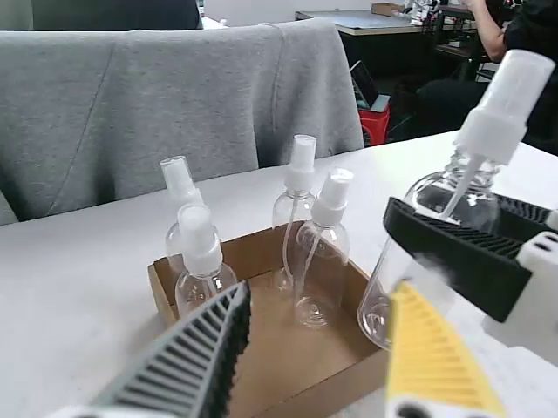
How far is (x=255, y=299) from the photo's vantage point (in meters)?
0.393

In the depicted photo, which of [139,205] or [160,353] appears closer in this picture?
[160,353]

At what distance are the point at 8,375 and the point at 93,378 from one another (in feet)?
0.249

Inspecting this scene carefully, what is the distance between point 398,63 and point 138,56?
85.12 inches

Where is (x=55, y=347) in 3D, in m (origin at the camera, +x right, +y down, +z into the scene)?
(-0.204, 0.125, 0.358)

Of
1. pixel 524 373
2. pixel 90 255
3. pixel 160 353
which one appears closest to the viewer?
pixel 160 353

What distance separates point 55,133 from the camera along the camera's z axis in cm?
47.3

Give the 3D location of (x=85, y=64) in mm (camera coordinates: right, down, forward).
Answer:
(-217, -162, 441)

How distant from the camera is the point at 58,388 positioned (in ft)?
1.064

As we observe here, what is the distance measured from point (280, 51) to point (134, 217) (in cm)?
29.3

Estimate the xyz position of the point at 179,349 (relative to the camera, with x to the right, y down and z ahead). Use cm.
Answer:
(-2.4, 3.3, 9.3)

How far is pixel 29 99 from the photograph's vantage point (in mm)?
442

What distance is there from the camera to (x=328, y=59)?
0.567m

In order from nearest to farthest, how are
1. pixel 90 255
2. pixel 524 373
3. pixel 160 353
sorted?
pixel 160 353 → pixel 524 373 → pixel 90 255

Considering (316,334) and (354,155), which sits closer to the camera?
(316,334)

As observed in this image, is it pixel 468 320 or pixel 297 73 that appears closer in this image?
pixel 468 320

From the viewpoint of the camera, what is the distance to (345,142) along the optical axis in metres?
0.663

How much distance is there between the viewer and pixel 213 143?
0.560m

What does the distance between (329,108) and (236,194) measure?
0.202m

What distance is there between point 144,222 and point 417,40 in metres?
2.239

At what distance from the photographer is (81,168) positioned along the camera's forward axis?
50.8 cm

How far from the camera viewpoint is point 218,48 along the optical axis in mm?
491

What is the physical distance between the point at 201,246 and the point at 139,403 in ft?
0.571
